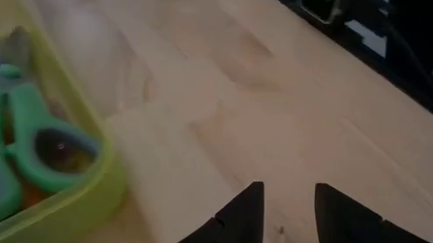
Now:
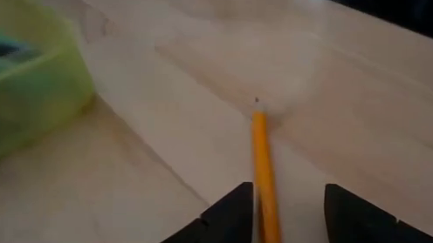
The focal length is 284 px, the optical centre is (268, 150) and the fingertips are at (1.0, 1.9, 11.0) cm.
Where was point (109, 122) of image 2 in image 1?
[135, 220]
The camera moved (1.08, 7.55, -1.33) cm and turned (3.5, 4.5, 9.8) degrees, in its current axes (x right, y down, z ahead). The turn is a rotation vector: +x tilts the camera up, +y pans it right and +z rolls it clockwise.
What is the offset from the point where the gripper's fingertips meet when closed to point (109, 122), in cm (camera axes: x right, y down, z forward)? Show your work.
Same point in image 1: (135, 220)
Lens distortion: small
Without the rotation = (135, 220) rotated by (-3.5, -4.5, -9.8) degrees = (120, 267)
Disparity in y = 267 − 122 = 145 px
Pixels from centre = 267 − 150 = 117 px
Depth = (focal length × move down − pixels from centre × move ahead) ÷ disparity = (284 × 7.55 − 117 × (-1.33)) ÷ 145 = (2144.2 − (-155.61)) ÷ 145 = 2299.81 ÷ 145 = 15.9 cm
Right of the camera = (x − centre x) × depth ÷ focal length = (109 − 268) × 15.9 ÷ 284 = -8.9 cm
Down from the camera = (y − centre y) × depth ÷ focal length = (122 − 150) × 15.9 ÷ 284 = -1.6 cm
From the fingertips = (right, down, depth) − fingertips = (-8.9, -1.6, 15.9) − (1.0, 1.9, 11.0) = (-9.9, -3.5, 4.9) cm
Is that point where the fingertips would close? no
